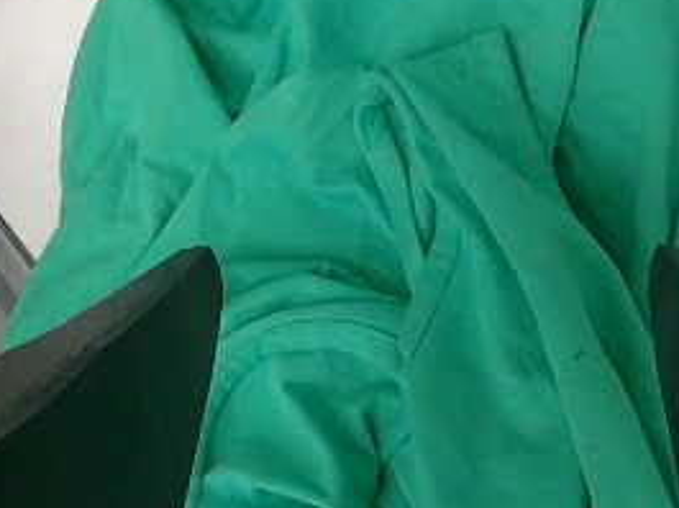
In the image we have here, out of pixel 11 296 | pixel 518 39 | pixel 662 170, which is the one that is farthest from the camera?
pixel 11 296

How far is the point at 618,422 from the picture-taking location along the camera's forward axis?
241mm

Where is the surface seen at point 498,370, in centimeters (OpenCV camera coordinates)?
(4.3, 3.1, 27.0)

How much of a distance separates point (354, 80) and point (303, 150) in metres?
0.03

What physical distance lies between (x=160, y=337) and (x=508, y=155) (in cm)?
18.1

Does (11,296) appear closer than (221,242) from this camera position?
No

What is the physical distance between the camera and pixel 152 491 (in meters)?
0.12

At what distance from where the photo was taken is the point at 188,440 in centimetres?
14.1

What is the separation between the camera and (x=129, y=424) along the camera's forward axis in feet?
0.38

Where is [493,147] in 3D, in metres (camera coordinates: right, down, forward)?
(0.045, -0.031, 0.288)

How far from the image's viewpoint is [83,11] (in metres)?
0.40

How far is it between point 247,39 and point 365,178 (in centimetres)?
7.1

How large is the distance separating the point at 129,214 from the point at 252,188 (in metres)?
0.05

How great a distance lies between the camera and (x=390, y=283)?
31.7cm

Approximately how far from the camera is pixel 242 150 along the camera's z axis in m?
0.33

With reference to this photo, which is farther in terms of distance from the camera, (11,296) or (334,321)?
(11,296)

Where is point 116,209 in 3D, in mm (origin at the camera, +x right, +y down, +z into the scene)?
(-77, -16, 357)

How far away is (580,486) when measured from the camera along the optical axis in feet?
0.82

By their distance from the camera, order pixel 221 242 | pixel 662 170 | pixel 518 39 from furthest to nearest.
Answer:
pixel 221 242 > pixel 518 39 > pixel 662 170

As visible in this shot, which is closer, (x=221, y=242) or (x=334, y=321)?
(x=334, y=321)

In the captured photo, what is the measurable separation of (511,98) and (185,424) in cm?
18.2

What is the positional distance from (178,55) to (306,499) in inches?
5.98

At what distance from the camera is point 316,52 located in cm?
31.9
